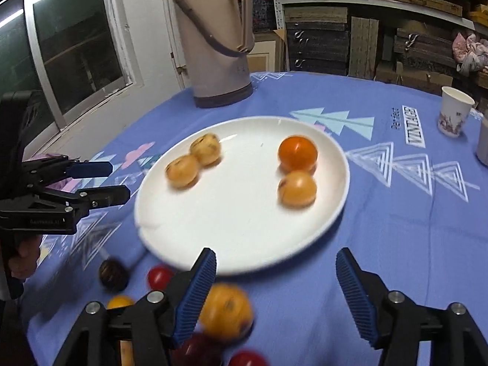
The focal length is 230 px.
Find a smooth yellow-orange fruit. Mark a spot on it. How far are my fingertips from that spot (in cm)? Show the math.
Where the fingertips would meet: at (277, 258), depth: about 12.9 cm
Smooth yellow-orange fruit: at (296, 189), depth: about 23.0 cm
Ahead = object depth - fingertip depth = 23.0 - 12.9 = 10.1 cm
Right of the fingertips: about 2.0 cm
Down from the fingertips: about -4.2 cm
Straight-line distance = sqrt(ahead^2 + right^2 + down^2) = sqrt(10.1^2 + 2.0^2 + (-4.2)^2) = 11.1 cm
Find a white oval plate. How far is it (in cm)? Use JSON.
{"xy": [232, 213], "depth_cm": 25.1}
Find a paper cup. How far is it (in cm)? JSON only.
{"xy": [456, 104], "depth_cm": 28.6}
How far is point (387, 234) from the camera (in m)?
0.215
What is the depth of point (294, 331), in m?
0.161
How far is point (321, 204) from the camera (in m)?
0.238
